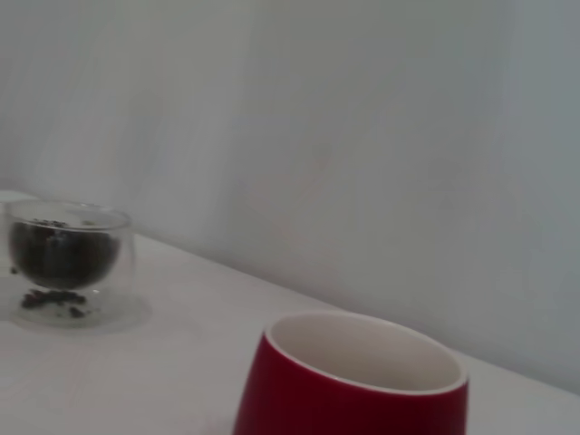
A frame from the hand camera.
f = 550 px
measured distance the surface at (128, 347) to the surface at (422, 299) ... 26.2 centimetres
the surface at (282, 192) z-depth ... 56.8 centimetres
the surface at (422, 299) depth value ... 50.2 centimetres
closer one (the surface at (485, 272), the surface at (229, 226)) ... the surface at (485, 272)
depth to the surface at (156, 116) ... 64.9 centimetres
the surface at (84, 198) camera range ... 72.9 centimetres
